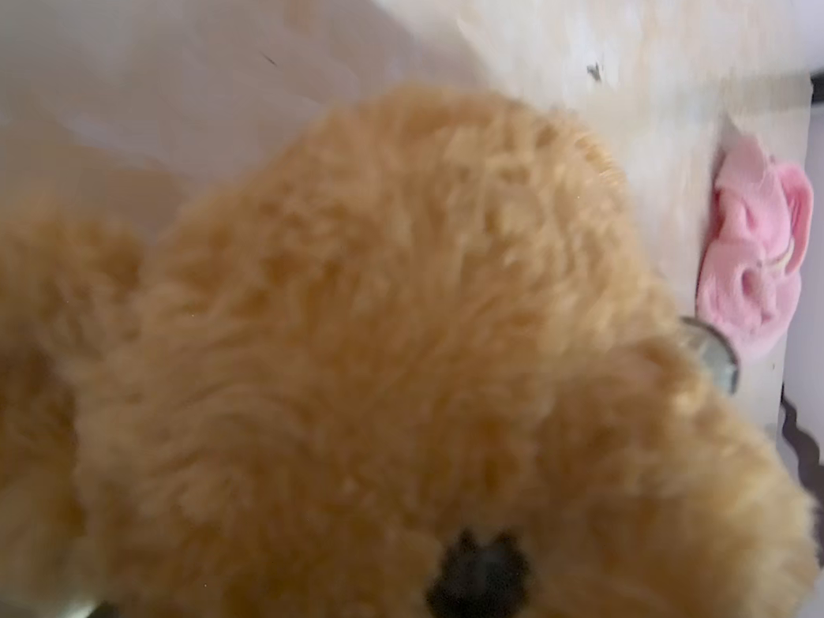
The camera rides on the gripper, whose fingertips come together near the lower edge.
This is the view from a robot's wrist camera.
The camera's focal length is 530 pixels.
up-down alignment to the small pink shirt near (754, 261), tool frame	Down: 54 mm.
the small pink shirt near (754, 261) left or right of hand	Right.
